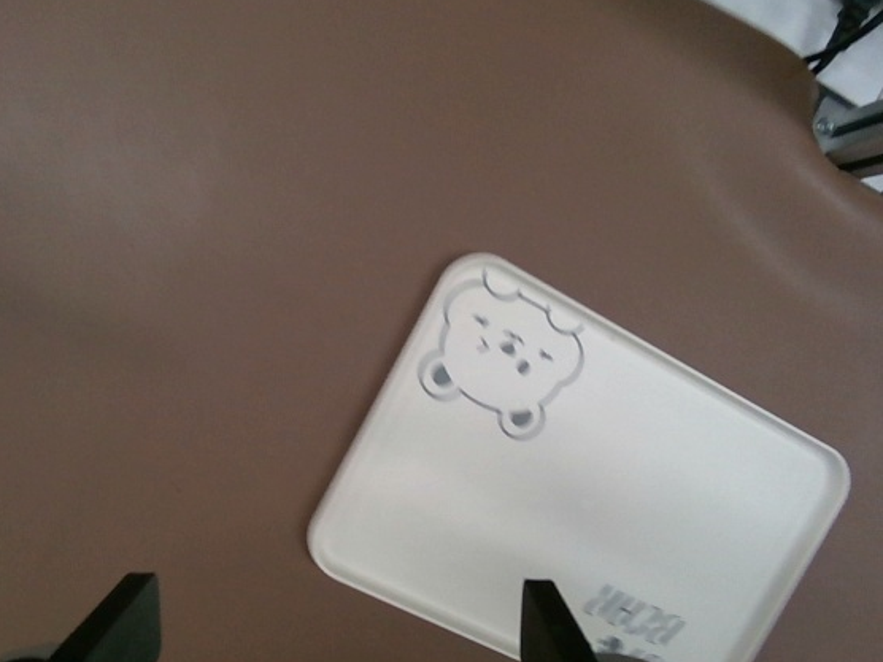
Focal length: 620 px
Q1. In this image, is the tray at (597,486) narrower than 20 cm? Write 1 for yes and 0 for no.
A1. 0

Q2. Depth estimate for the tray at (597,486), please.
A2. around 18.8 in

